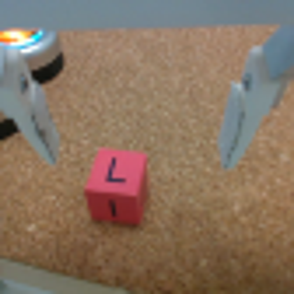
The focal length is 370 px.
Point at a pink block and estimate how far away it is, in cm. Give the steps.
Pixel: (117, 187)
Edge pixels: (112, 218), (120, 152)
Size in pixels = √((120 - 112)² + (218 - 152)²) = 66 px
Real size ≈ 4.4 cm
Depth = focal length · real size / size in pixels = 370 · 4.4 / 66 = 24.7 cm
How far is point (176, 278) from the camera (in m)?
0.225
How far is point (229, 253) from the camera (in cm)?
23.5
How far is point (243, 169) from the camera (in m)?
0.278
